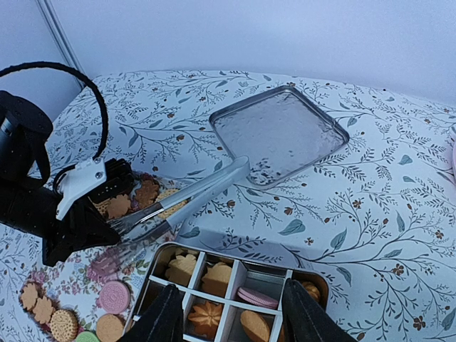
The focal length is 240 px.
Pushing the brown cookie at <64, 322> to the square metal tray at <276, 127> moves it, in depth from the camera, farther
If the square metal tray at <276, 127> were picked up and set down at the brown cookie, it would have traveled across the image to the left.
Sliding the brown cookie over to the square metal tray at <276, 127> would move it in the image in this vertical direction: up.
